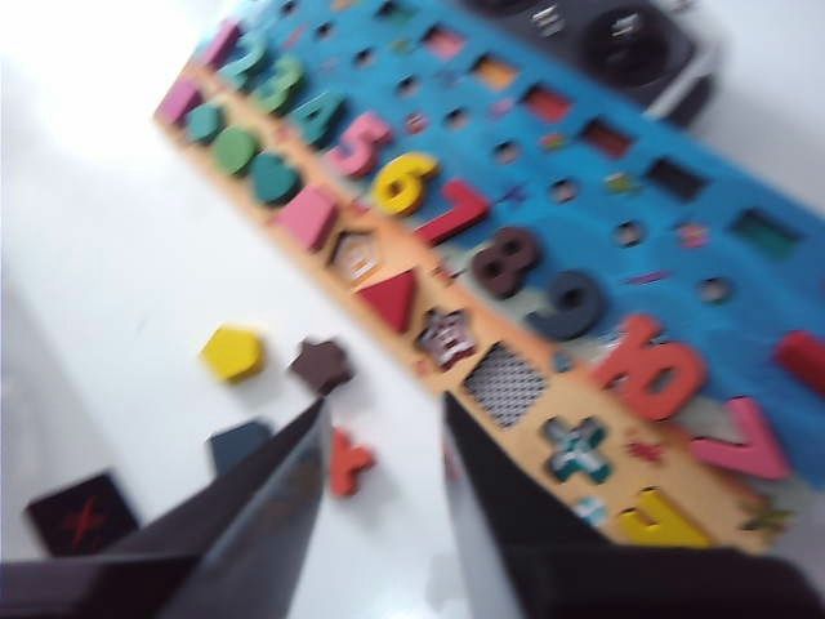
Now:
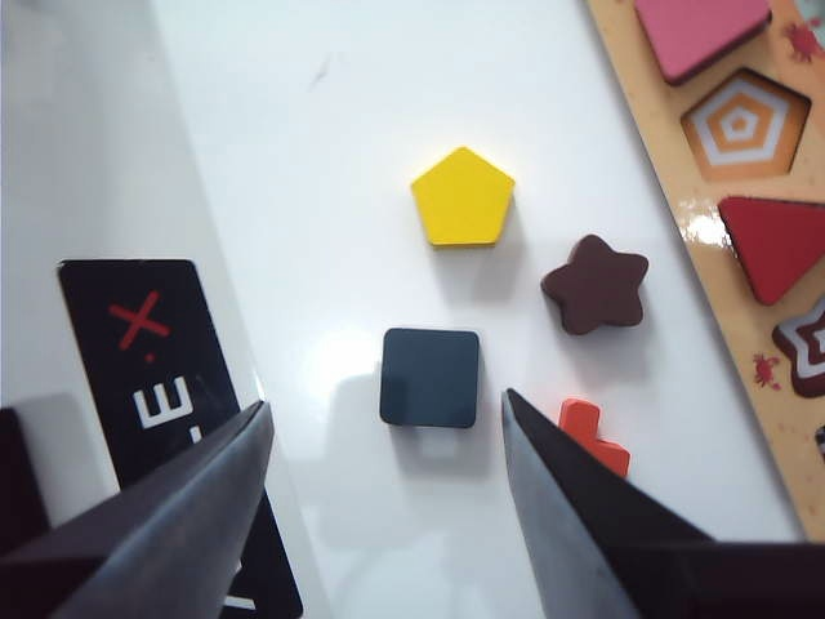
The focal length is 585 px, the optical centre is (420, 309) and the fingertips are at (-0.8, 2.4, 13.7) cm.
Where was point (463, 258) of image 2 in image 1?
[249, 381]
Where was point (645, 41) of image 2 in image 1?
[297, 237]
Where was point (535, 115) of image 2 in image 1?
[261, 294]
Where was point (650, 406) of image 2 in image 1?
[381, 418]
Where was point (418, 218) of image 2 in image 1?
[213, 369]
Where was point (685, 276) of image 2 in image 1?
[365, 340]
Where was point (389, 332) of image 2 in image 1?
[207, 441]
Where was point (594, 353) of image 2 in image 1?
[341, 402]
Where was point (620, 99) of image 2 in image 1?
[297, 270]
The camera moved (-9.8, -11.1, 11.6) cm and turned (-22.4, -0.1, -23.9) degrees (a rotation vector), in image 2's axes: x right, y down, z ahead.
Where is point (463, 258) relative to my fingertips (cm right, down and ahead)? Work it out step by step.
Match in image 1: (249, 381)
Lens distortion: small
Corrected for the turn = (249, 381) rotated by (22.4, 0.1, 23.9) degrees = (275, 74)
Parallax in x = 275 − 463 = -188 px
Pixels from centre = 275 − 420 = -145 px
Depth = (focal length × move right − pixels from centre × move ahead) ÷ parallax = (585 × (-9.8) − (-145) × 11.6) ÷ (-188) = (-5733 − (-1682)) ÷ (-188) = -4051 ÷ (-188) = 21.5 cm
Right of the camera = (x − centre x) × depth ÷ focal length = (463 − 420) × 21.5 ÷ 585 = 1.6 cm
Down from the camera = (y − centre y) × depth ÷ focal length = (258 − 309) × 21.5 ÷ 585 = -1.9 cm
Offset = (right, down, depth) − fingertips = (1.6, -1.9, 21.5) − (-0.8, 2.4, 13.7) = (2.4, -4.3, 7.8) cm
Between the fingers? no
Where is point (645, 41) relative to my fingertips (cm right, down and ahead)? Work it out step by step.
Match in image 1: (297, 237)
Lens distortion: small
Corrected for the turn = (297, 237) rotated by (22.4, 0.1, 23.9) degrees = (377, -68)
Parallax in x = 377 − 645 = -268 px
Pixels from centre = 377 − 420 = -43 px
Depth = (focal length × move right − pixels from centre × move ahead) ÷ parallax = (585 × (-9.8) − (-43) × 11.6) ÷ (-268) = (-5733 − (-498.8)) ÷ (-268) = -5234.2 ÷ (-268) = 19.5 cm
Right of the camera ≈ 7.4 cm
Down from the camera ≈ -8.8 cm
Offset = (right, down, depth) − fingertips = (7.4, -8.8, 19.5) − (-0.8, 2.4, 13.7) = (8.2, -11.2, 5.8) cm
Between the fingers? no
